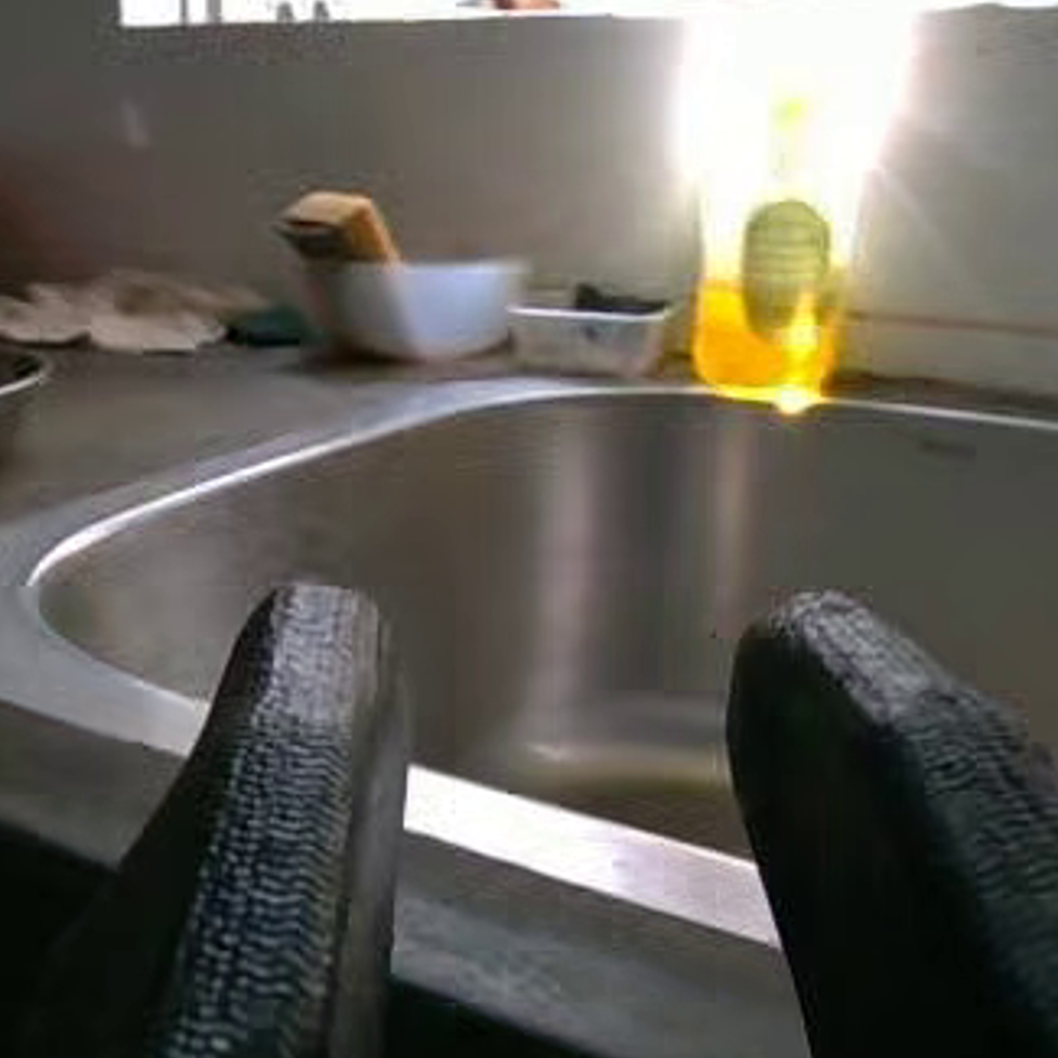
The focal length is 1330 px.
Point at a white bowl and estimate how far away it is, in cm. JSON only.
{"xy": [379, 307], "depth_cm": 70.3}
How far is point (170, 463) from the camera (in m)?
0.50
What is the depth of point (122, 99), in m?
0.91
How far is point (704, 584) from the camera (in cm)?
67.1
